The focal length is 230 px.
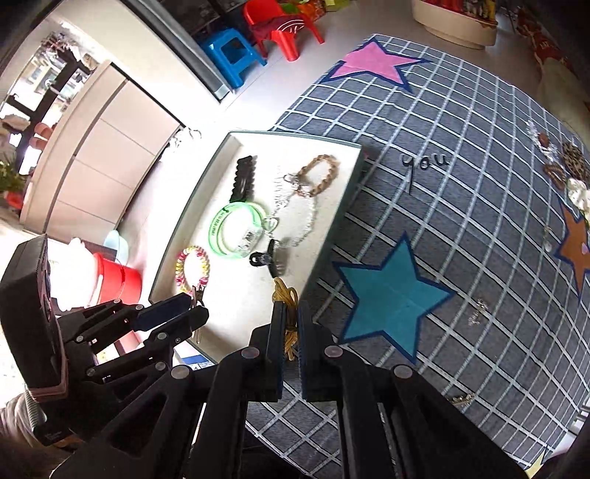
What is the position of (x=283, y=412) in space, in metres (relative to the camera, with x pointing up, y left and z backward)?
(-0.189, 0.006, -0.218)

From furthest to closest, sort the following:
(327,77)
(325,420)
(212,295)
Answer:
(327,77), (212,295), (325,420)

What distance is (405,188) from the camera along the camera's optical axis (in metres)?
0.233

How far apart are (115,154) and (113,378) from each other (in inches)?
61.87

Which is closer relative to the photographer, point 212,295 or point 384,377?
point 384,377

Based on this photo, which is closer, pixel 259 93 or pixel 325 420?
pixel 325 420

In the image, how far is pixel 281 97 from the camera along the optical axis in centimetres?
114.1

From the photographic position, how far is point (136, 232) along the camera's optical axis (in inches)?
51.53

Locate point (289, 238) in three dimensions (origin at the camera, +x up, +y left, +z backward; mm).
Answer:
(15, 0, -264)

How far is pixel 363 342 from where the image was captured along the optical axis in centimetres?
21.2

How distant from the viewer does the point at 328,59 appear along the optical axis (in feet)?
3.654

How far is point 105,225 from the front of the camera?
1.257m

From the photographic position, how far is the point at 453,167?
215mm

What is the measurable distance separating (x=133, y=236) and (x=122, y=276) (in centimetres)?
41.7

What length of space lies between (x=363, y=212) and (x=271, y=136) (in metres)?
0.163

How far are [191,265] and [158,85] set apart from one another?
136.4 cm

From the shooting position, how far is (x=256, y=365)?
6.9cm
